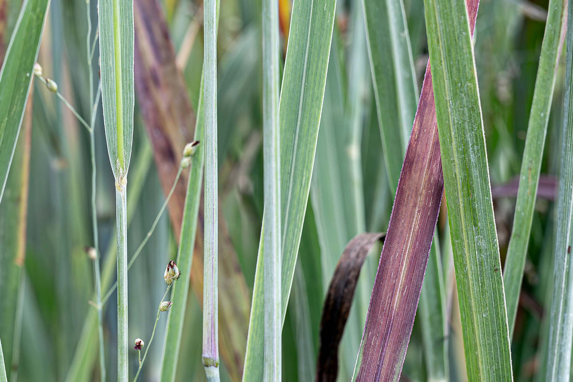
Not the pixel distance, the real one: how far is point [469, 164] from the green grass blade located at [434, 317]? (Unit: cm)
5.4 cm
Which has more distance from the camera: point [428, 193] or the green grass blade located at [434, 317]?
the green grass blade located at [434, 317]
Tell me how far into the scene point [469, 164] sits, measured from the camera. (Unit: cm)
10.1 cm
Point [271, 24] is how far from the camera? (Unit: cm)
10.1 cm
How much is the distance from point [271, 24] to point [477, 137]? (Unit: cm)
3.9 cm
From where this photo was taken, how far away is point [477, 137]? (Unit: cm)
10.0 cm
